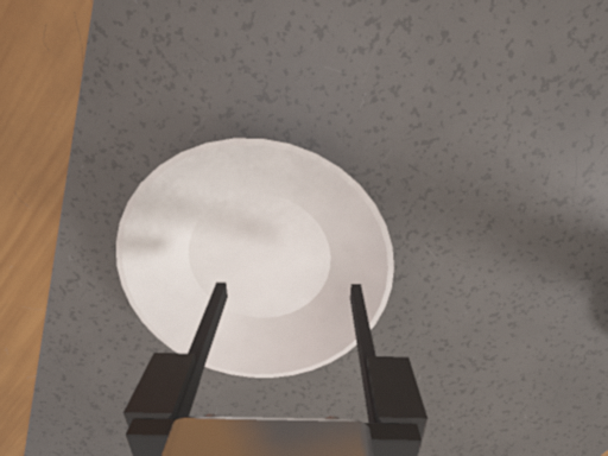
Looking at this photo, what's the depth of point column 400, row 94? Roughly is fine.
17 cm.

I want to know how far point column 51, row 211 is from the plate at column 263, row 249. Roughly is fine.
12 cm.

Depth of point column 207, row 293 from the viewer? Roughly is fine.
22 cm.

Distance of the plate at column 263, row 249 from the lens? Roughly is fine.
21 cm.

